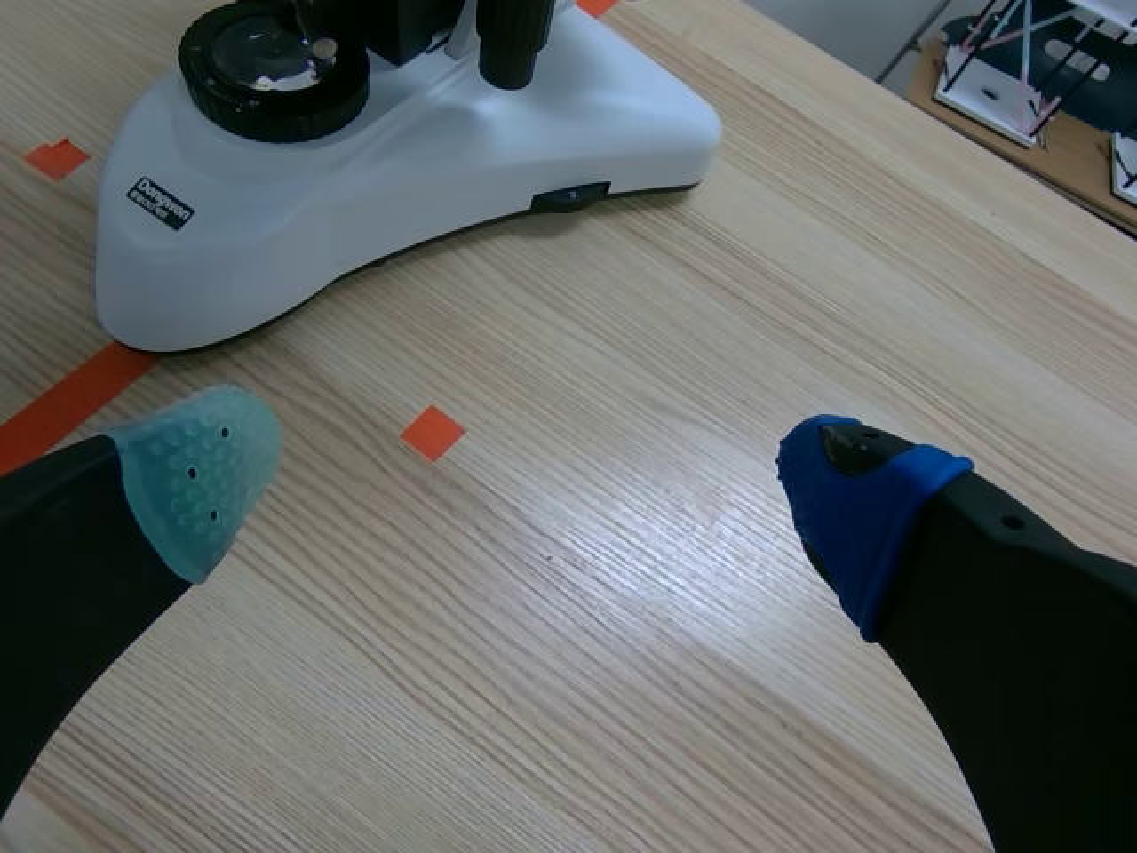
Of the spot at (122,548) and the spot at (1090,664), the spot at (1090,664) is higher.
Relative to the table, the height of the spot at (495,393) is 0 millimeters.
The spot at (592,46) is 58 millimeters above the table.
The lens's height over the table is 272 millimeters.
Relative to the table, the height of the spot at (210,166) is 66 millimeters.
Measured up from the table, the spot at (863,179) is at 0 millimeters.
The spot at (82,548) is 182 millimeters above the table.
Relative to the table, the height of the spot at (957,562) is 203 millimeters.
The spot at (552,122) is 54 millimeters above the table.
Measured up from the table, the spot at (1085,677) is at 216 millimeters.
